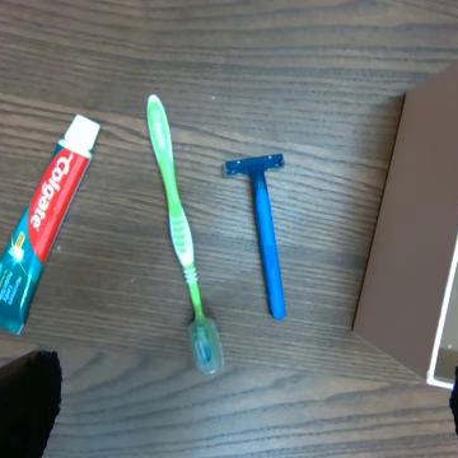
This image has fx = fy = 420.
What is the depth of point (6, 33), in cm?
27.0
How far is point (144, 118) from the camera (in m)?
0.282
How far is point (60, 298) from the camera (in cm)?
27.5
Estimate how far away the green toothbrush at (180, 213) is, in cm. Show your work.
Real size ≈ 18.6 cm
Edge pixels: (157, 97), (212, 373)
Apparent size = √((212 - 157)² + (373 - 97)²) = 281 px
Distance = focal length · real size / apparent size = 420 · 18.6 / 281 = 27.8 cm
